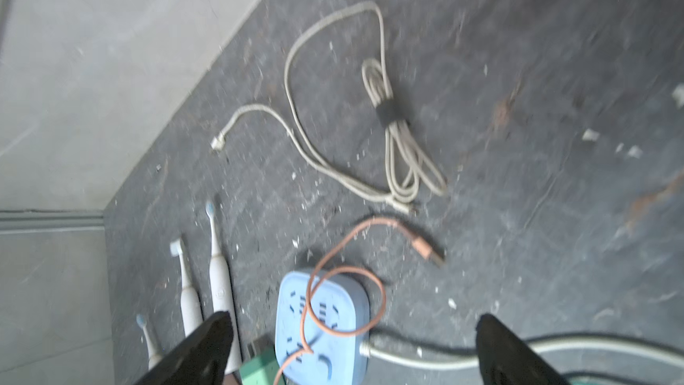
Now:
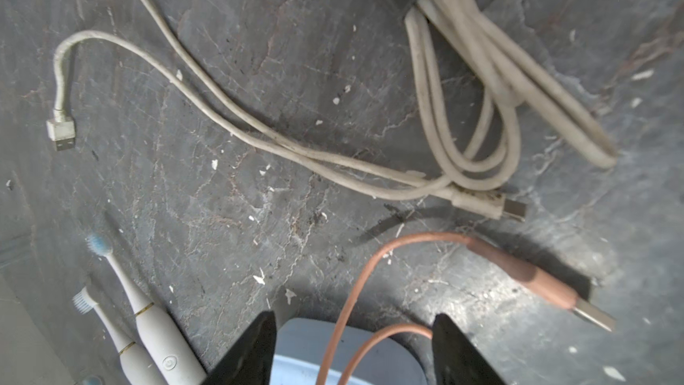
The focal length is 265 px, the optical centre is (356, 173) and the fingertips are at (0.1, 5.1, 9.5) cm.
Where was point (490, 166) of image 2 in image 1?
[408, 192]
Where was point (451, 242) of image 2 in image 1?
[392, 227]
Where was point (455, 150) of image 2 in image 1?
[395, 181]
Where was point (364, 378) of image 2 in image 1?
[338, 284]
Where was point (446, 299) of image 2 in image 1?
[387, 260]
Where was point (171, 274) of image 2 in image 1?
[241, 237]
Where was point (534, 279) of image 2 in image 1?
[416, 240]
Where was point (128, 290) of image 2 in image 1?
[213, 241]
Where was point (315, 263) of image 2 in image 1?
[328, 235]
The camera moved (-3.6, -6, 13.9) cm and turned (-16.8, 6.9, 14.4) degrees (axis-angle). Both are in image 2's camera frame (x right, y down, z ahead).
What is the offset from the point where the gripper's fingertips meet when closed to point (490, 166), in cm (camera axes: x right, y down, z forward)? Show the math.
In image 1: (408, 192)
Lens distortion: small
Without the rotation = (408, 192) rotated by (16.8, -6.9, -14.4) degrees = (370, 105)
Disparity in x = 370 - 490 = -120 px
Pixels from centre = 370 - 356 = 14 px
Depth = (focal length * move right - pixels from centre * move ahead) / disparity = (265 * (-3.6) - 14 * 13.9) / (-120) = (-954 - 194.6) / (-120) = -1148.6 / (-120) = 9.6 cm
Right of the camera = (x - centre x) * depth / focal length = (490 - 356) * 9.6 / 265 = 4.9 cm
Down from the camera = (y - centre y) * depth / focal length = (166 - 173) * 9.6 / 265 = -0.3 cm
From the fingertips = (right, down, depth) - fingertips = (4.9, -0.3, 9.6) - (0.1, 5.1, 9.5) = (4.8, -5.4, 0.1) cm
Between the fingers? no
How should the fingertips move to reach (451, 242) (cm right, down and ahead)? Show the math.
In image 1: (392, 227)
Lens distortion: small
Without the rotation = (392, 227) rotated by (16.8, -6.9, -14.4) degrees = (362, 143)
Disparity in y = 143 - 242 = -99 px
Pixels from centre = 143 - 173 = -30 px
Depth = (focal length * move down - pixels from centre * move ahead) / disparity = (265 * (-6) - (-30) * 13.9) / (-99) = (-1590 - (-417)) / (-99) = -1173 / (-99) = 11.8 cm
Right of the camera ≈ 4.2 cm
Down from the camera ≈ 2.8 cm
From the fingertips = (right, down, depth) - fingertips = (4.2, 2.8, 11.8) - (0.1, 5.1, 9.5) = (4.1, -2.3, 2.3) cm
Between the fingers? no
